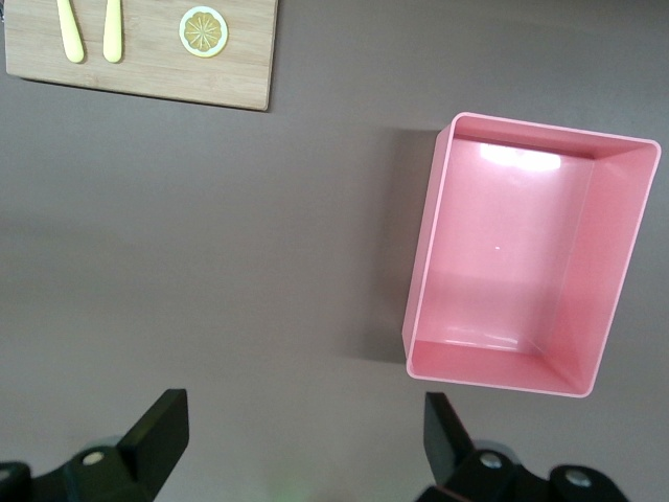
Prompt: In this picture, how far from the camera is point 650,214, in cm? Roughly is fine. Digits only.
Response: 57

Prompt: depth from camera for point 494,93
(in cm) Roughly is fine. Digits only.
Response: 54

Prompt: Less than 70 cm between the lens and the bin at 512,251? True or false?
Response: true

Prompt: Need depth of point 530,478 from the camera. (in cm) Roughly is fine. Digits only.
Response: 11

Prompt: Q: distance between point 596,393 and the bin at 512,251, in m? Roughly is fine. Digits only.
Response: 0.27

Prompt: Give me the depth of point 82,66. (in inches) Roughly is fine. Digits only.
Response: 20

